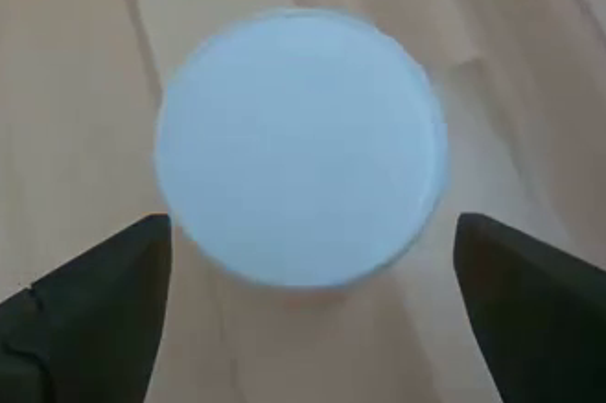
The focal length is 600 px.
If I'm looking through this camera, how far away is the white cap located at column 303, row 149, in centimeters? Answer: 8.8 cm
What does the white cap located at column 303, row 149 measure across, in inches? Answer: 1.7 in
